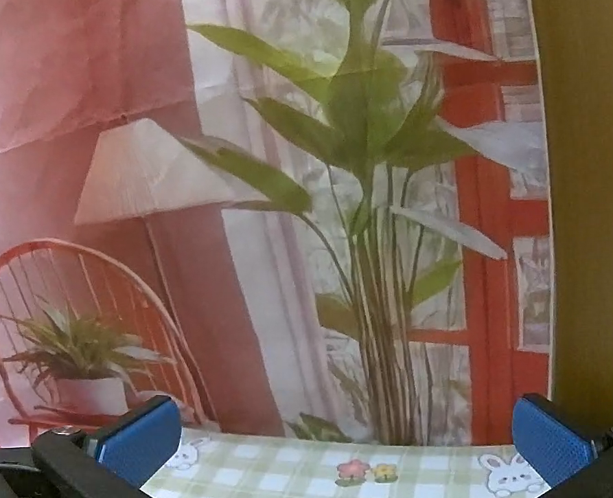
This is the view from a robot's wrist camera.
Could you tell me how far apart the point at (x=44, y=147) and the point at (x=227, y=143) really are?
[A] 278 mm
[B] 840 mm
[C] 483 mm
A
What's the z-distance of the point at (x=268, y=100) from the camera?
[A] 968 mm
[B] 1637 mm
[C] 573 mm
C
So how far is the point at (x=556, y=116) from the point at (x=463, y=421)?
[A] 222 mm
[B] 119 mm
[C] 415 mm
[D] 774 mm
C
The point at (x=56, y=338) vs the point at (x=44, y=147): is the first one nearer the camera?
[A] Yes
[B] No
B
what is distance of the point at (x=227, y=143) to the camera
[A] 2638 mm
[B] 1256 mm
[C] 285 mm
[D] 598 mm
D
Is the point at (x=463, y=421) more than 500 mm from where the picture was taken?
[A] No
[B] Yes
B
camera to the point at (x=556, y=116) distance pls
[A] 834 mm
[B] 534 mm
B
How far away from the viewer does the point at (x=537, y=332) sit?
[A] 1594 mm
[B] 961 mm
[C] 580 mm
C
